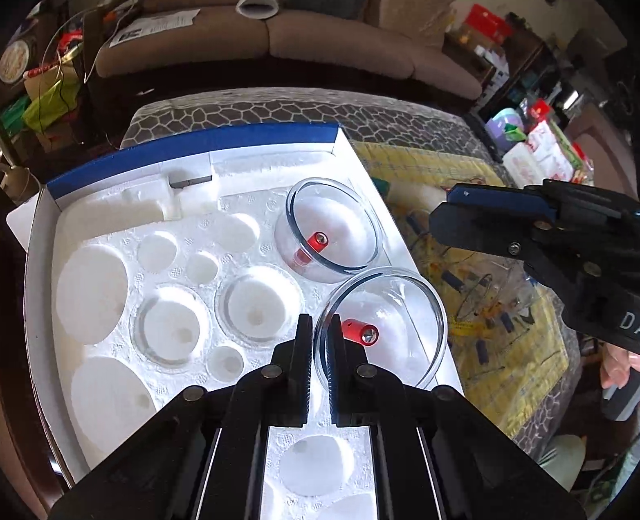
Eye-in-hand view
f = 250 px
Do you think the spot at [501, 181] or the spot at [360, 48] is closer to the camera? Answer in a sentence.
That would be the spot at [501, 181].
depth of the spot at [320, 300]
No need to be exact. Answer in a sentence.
The depth is 6 inches.
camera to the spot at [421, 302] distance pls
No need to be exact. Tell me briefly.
Roughly 6 inches from the viewpoint.
